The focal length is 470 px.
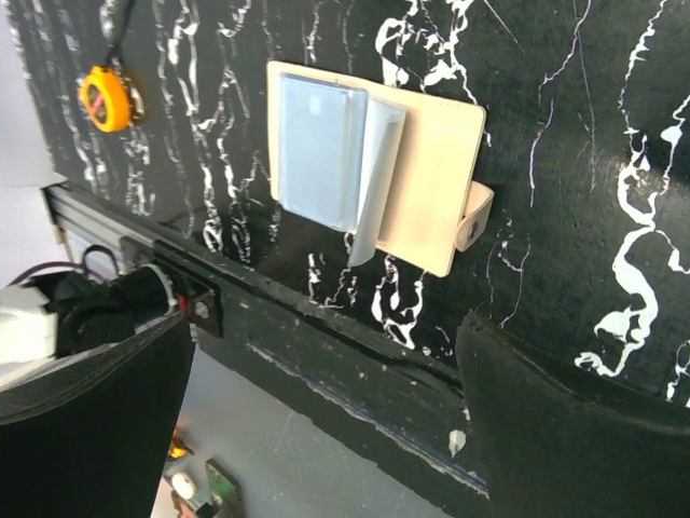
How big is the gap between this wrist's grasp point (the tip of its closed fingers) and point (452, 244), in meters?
0.153

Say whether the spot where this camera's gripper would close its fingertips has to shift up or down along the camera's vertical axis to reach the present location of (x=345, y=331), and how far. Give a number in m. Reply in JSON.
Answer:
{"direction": "down", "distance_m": 0.040}

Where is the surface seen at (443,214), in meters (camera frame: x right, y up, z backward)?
(0.058, 0.026, -0.280)

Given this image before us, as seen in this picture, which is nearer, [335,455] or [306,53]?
[306,53]

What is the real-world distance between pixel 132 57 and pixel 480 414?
0.450m

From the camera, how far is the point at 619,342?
249 mm

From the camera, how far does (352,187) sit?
310 mm

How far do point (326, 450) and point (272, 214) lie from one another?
9.94 inches

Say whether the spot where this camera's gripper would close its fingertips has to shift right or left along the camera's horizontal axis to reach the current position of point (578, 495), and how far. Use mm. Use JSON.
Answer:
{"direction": "right", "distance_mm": 46}

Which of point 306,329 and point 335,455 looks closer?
point 306,329

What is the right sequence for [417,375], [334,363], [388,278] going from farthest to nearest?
[334,363] → [417,375] → [388,278]

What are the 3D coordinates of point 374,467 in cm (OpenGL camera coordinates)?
(2.7, -19.3, -43.1)

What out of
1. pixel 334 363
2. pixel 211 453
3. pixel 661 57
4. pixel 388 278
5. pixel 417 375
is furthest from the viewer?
pixel 211 453

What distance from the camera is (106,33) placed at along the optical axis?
0.443m

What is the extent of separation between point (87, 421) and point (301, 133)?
259 millimetres

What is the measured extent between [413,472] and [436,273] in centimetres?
20.0

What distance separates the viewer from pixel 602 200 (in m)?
0.229

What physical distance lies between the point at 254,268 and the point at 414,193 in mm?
201

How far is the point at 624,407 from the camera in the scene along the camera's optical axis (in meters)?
0.077

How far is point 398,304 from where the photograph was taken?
13.31 inches

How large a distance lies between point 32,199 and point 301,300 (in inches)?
21.06

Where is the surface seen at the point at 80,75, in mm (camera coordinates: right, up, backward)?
(-294, 204, -507)

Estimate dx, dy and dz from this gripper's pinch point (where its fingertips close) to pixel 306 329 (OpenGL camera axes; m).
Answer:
(-0.028, -0.044, -0.277)

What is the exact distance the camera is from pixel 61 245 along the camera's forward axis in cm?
75.1

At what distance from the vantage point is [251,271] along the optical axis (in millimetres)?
441

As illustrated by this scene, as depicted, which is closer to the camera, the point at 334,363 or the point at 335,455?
the point at 334,363

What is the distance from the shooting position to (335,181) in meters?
0.312
